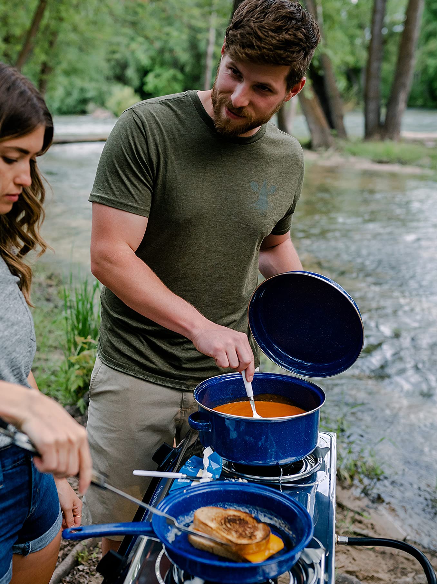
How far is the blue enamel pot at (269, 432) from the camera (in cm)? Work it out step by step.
Endpoints: (188, 418), (319, 418)
Real span ≈ 30.7 cm
Apparent span = 319 - 188 = 131 px
Focal length ≈ 620 px
Depth = focal length * real span / apparent span = 620 * 30.7 / 131 = 145.3 cm
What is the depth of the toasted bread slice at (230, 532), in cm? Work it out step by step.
Endpoints: (193, 523), (268, 542)
Real span ≈ 14.6 cm
Apparent span = sqrt((268 - 193)^2 + (542 - 523)^2) = 77 px
Depth = focal length * real span / apparent span = 620 * 14.6 / 77 = 117.6 cm
